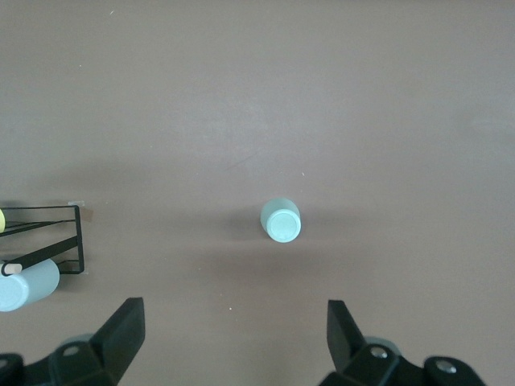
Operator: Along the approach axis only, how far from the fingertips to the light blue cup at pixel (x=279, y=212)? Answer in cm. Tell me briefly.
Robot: Looks like 34.4 centimeters.
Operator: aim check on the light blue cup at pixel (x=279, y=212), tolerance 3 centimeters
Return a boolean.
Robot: false
